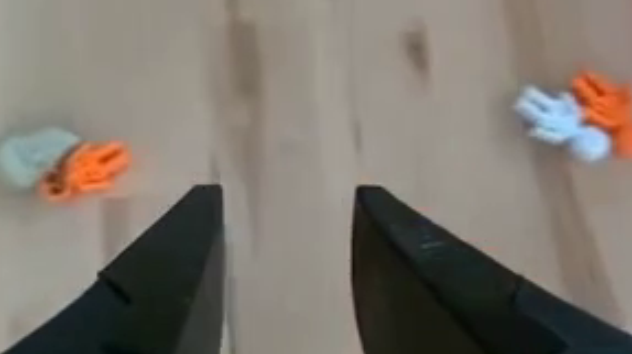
| the surface at column 53, row 225 depth estimate | 267 mm |
| farther one between the surface at column 80, row 203 and the surface at column 104, row 308 | the surface at column 80, row 203 |
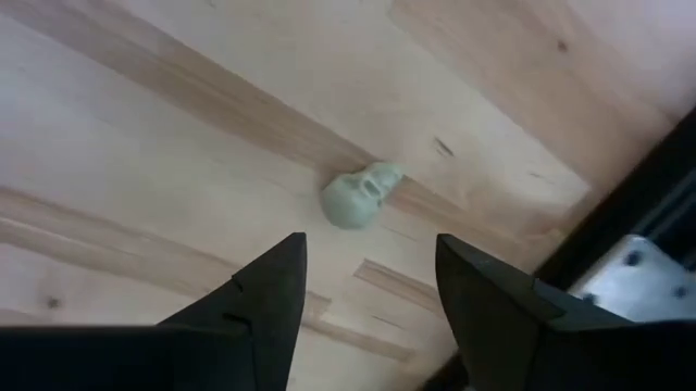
| the surface at column 29, row 211 depth estimate | 128 mm |
| farther one between the surface at column 198, row 78 and the surface at column 398, row 264 | the surface at column 398, row 264 |
